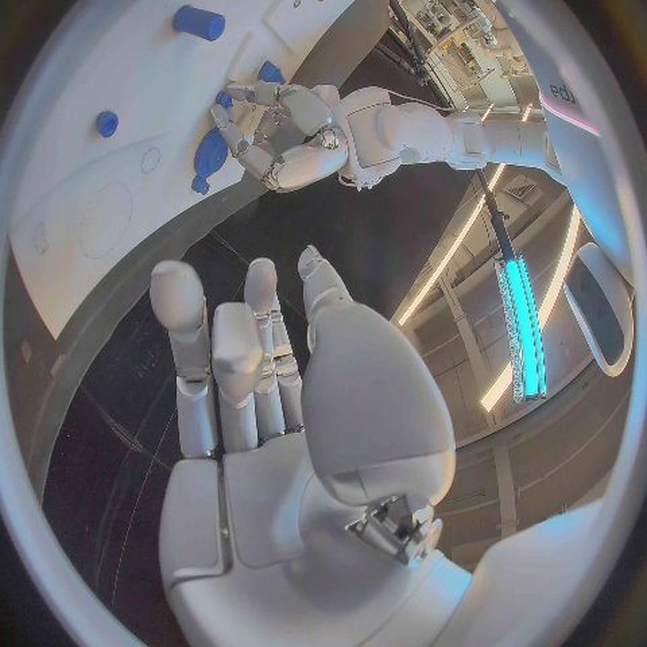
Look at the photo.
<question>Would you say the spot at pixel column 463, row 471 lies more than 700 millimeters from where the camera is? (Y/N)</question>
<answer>Y</answer>
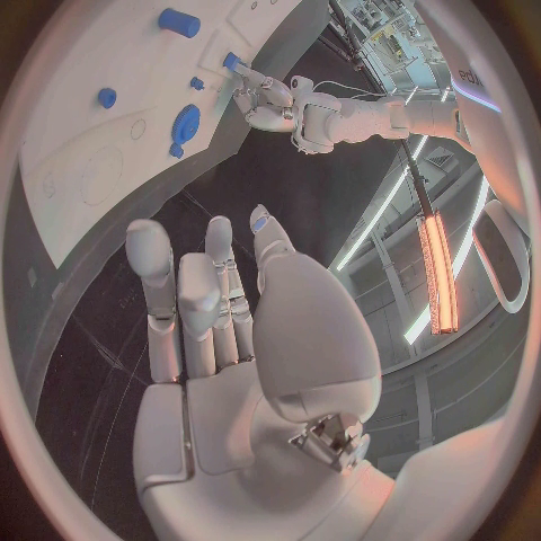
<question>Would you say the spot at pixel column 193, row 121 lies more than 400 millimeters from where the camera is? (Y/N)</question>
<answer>N</answer>
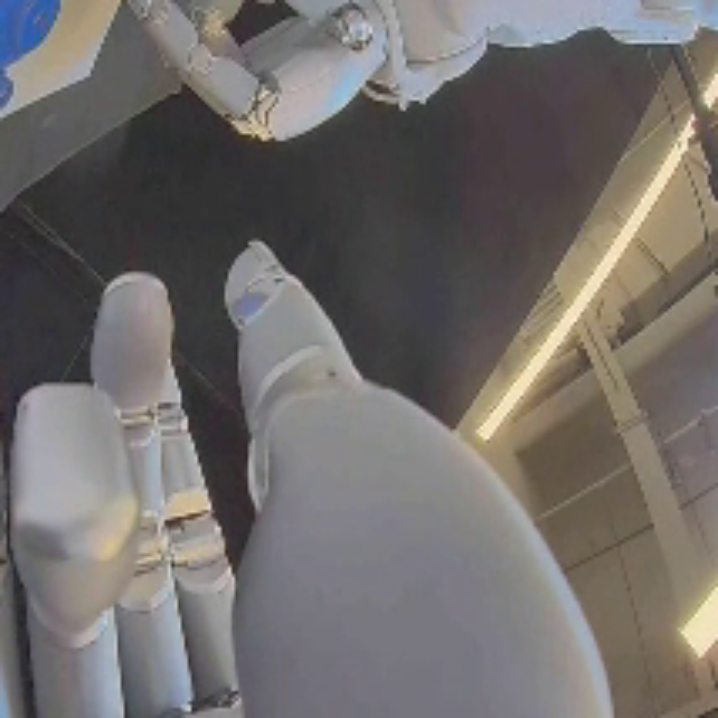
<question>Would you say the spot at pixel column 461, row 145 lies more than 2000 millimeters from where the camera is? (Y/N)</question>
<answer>N</answer>
